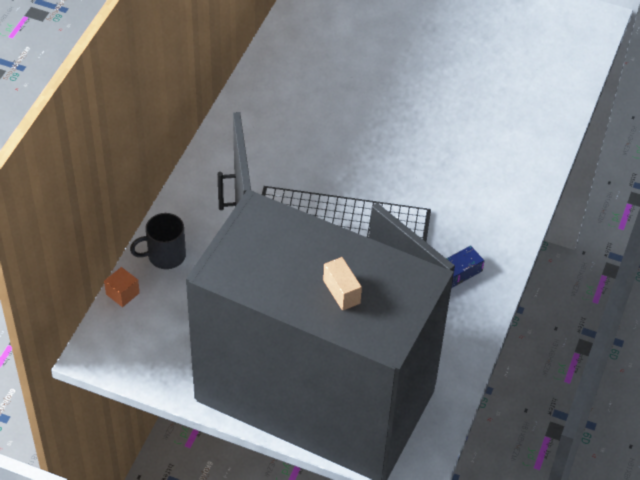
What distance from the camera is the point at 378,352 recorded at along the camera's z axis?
8.270 ft

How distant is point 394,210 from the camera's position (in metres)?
3.185

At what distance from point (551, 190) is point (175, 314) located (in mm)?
854

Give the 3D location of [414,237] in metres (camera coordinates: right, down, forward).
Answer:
(0.166, -0.004, 2.673)

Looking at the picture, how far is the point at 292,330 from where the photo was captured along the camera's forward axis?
100.75 inches

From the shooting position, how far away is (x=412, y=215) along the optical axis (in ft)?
10.426

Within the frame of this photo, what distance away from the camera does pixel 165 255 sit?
305.8cm

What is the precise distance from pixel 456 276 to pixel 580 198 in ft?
3.945

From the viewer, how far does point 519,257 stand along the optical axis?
313.9 cm

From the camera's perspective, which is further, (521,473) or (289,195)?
(521,473)

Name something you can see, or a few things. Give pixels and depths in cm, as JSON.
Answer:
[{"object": "box", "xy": [342, 283], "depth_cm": 254.7}]

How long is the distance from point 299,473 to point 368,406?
1.285 metres

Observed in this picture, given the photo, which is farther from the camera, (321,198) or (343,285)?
(321,198)

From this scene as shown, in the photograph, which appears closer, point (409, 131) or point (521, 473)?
point (409, 131)

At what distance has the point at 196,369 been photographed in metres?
2.811

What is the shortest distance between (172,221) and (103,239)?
16.5 centimetres

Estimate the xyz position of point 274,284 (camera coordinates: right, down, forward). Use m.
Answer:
(-0.078, 0.076, 2.601)

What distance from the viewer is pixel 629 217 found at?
441.5cm
